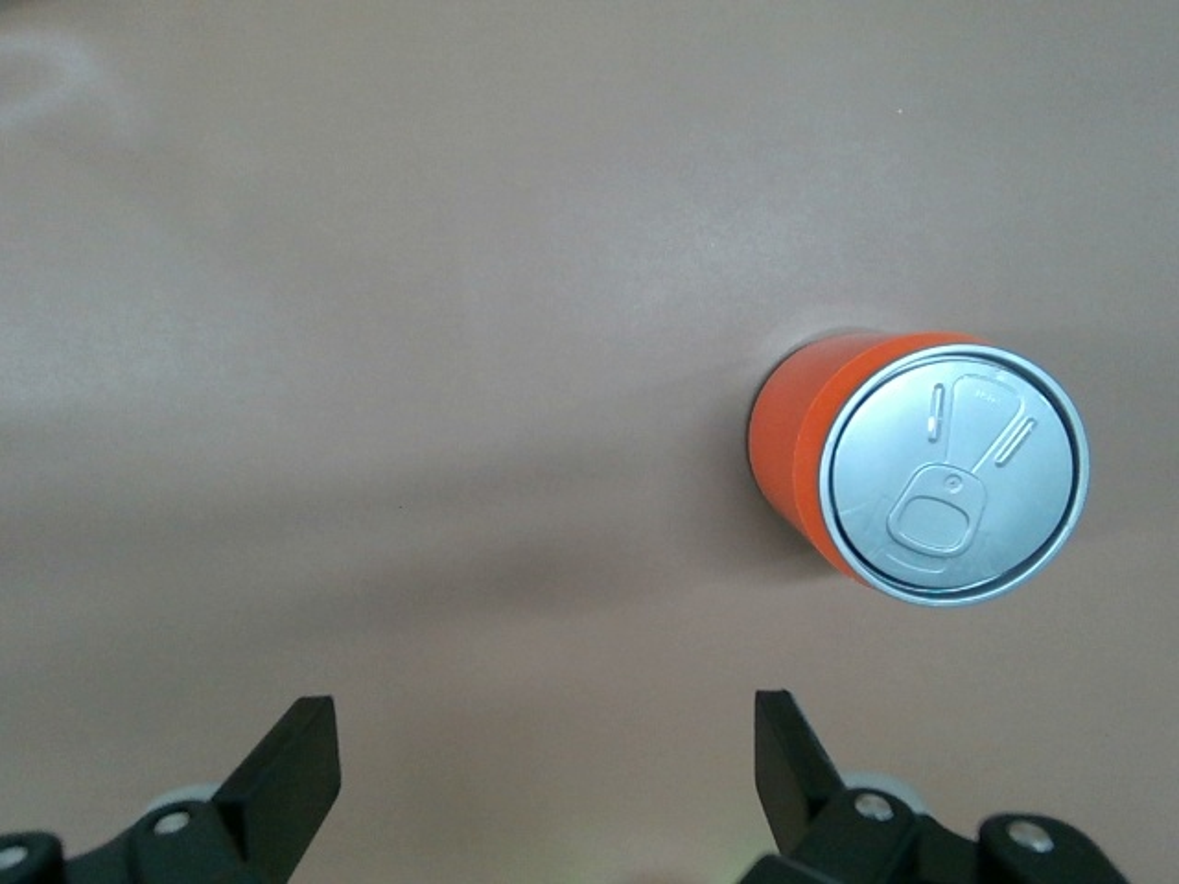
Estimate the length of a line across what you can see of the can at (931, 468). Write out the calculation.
Actual size ≈ 23.6 cm
Edges: (752, 468), (1087, 468)
Size in pixels = 1087 − 752 = 335 px
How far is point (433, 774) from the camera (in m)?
0.710
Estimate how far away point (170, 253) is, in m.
0.650
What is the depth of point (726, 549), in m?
0.665
